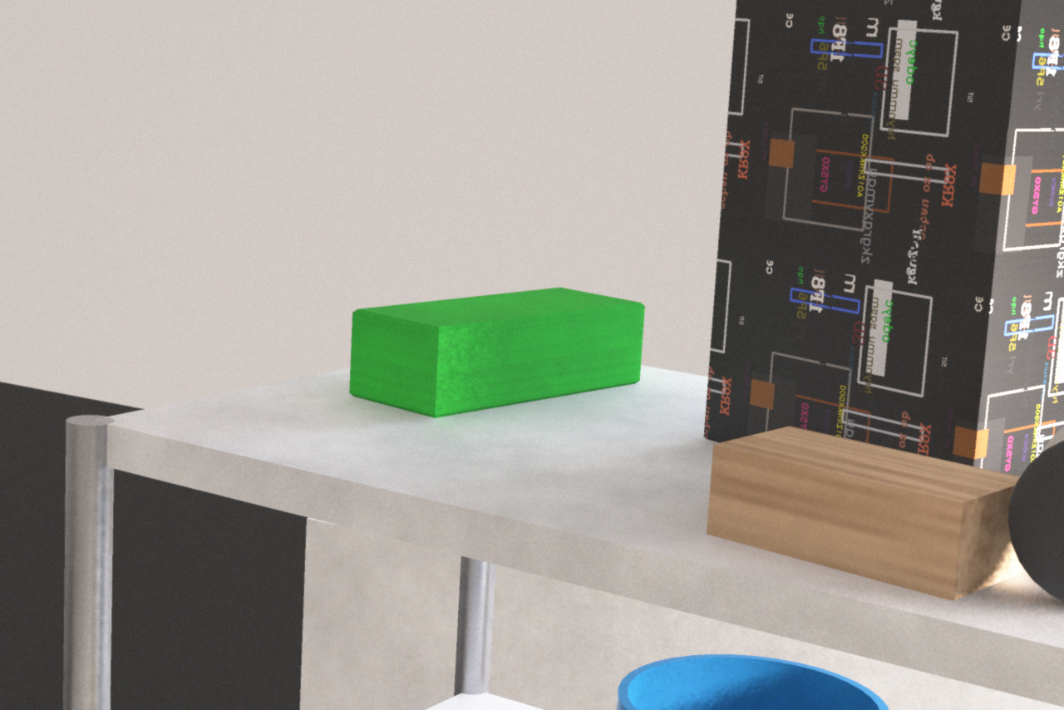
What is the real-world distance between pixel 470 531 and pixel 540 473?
0.050 m

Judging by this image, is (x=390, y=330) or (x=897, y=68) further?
(x=390, y=330)

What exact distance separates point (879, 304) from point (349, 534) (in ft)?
2.372

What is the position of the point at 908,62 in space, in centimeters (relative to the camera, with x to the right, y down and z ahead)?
(11.1, -8.6, 55.3)

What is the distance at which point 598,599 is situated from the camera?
1159 mm

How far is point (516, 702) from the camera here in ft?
2.628

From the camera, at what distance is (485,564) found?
79.8 cm

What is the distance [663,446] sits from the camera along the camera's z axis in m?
0.611

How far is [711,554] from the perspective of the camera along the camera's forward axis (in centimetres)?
49.1

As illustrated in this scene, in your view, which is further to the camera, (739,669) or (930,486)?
(739,669)

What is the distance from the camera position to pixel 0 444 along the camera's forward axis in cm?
589.8

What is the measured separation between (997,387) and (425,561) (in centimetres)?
70.7

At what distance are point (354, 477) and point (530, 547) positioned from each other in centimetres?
6.5

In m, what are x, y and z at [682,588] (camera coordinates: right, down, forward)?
(0.039, 0.060, 0.486)

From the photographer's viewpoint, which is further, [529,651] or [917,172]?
[529,651]

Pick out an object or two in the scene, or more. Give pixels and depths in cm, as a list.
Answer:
- block (494, 350): 64.6 cm

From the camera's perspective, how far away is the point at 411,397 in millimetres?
637

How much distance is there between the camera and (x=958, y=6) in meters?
0.539
